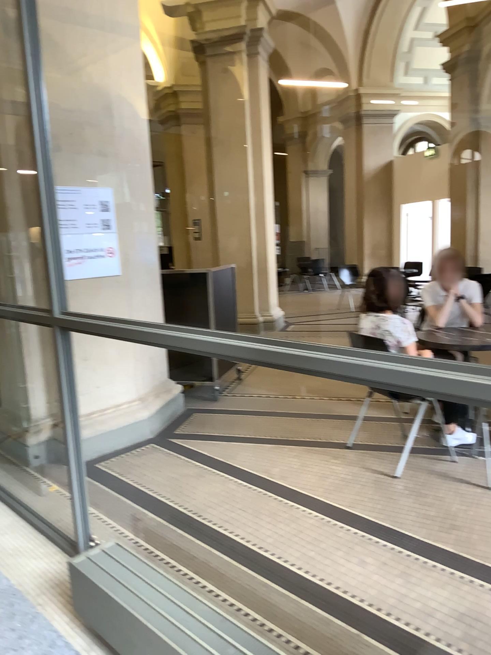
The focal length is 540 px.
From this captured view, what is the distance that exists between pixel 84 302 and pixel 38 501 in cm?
132

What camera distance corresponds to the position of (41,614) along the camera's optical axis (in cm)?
215

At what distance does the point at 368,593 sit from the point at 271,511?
79cm

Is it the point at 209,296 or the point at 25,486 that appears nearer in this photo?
the point at 25,486

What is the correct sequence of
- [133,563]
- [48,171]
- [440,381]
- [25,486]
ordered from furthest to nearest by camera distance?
[25,486] → [48,171] → [133,563] → [440,381]

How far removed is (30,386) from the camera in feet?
12.2

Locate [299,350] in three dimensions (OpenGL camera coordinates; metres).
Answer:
(0.13, -0.06, -1.37)

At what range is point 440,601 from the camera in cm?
214

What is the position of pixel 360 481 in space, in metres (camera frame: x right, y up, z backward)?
(0.67, -0.91, -3.18)

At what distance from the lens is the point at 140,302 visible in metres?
4.16

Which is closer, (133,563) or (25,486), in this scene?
(133,563)

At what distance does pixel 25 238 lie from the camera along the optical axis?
137 inches

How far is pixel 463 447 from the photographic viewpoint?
346cm

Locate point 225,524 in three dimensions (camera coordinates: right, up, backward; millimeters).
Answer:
(-110, -1021, -2789)

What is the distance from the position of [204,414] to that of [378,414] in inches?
55.2

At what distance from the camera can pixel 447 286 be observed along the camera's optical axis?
4.00 meters

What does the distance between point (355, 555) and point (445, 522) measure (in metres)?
0.54

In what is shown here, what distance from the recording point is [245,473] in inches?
132

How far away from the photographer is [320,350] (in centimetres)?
133

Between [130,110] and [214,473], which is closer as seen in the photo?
[214,473]

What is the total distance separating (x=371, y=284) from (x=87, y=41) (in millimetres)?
2451

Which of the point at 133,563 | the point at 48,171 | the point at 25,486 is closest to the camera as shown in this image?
the point at 133,563

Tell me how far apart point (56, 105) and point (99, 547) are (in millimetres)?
2696
